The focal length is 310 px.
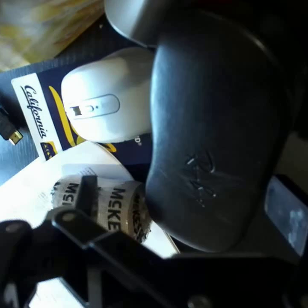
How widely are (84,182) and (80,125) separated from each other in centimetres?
8.9

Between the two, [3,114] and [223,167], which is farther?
[3,114]

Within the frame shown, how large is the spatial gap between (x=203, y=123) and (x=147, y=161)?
0.12 meters

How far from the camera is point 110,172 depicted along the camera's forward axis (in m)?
0.28

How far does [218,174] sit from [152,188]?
0.04 meters

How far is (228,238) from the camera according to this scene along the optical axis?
0.565 feet

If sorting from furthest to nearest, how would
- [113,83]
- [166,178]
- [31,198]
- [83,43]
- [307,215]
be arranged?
[31,198]
[83,43]
[113,83]
[166,178]
[307,215]

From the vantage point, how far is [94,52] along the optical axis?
239 millimetres

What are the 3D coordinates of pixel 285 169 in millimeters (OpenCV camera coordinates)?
(88, 11, 222)

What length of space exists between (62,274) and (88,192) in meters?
0.04

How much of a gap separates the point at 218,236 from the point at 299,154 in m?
0.08

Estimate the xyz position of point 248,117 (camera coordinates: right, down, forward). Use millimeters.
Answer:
(39, -15, 135)

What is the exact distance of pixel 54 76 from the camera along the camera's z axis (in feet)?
0.85

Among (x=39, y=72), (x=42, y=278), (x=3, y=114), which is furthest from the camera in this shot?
(x=3, y=114)

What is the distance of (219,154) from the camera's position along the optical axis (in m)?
0.15

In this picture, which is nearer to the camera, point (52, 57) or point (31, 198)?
point (52, 57)

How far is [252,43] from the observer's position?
12.0 cm

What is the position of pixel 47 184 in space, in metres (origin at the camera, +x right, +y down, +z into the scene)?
(-0.108, 0.031, 0.311)

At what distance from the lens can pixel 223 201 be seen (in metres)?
0.16

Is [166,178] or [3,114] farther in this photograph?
[3,114]

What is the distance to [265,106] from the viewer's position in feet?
0.43

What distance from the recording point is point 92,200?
12.9 centimetres

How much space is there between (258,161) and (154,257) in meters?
0.08
